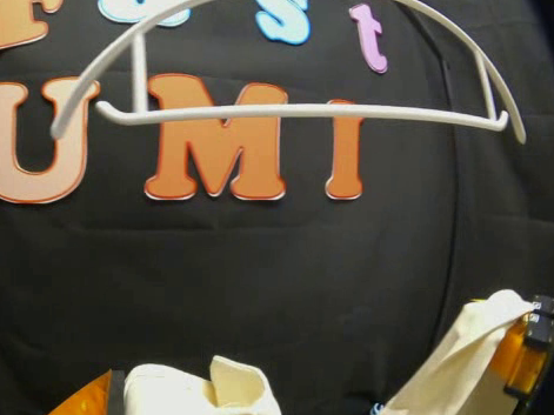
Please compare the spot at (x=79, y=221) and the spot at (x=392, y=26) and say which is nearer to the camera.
The spot at (x=79, y=221)
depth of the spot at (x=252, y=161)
84.2 centimeters
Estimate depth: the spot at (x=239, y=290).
87.1 centimeters
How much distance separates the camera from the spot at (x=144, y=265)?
75.7 centimeters
